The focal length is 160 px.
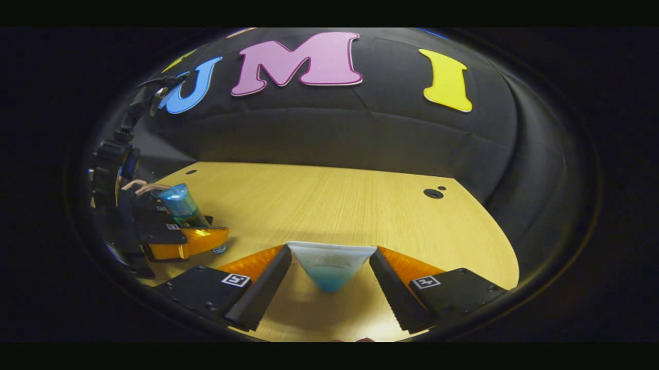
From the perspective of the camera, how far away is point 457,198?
1.037 feet

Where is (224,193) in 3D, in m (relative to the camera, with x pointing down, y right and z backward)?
(-0.010, -0.262, -0.318)

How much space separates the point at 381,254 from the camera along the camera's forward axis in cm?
12.5

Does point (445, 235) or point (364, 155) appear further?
point (364, 155)

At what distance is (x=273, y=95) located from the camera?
0.328 m

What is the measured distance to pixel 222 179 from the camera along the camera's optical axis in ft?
1.291

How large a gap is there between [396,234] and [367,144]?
315 millimetres

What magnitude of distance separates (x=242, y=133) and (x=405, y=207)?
1.830 feet

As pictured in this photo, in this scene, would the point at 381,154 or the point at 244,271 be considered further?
the point at 381,154

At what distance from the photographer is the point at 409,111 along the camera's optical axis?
1.032 feet

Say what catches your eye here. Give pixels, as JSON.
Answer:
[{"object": "white-and-blue plastic tube", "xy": [332, 264]}]

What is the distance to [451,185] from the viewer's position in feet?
1.288

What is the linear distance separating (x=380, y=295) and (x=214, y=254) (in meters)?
0.236

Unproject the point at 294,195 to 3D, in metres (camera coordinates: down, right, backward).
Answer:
(-0.005, -0.075, -0.328)

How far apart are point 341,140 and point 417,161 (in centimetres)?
25.5

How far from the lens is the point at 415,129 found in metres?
0.351

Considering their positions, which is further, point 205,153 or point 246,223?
point 205,153

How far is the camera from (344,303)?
0.126 m
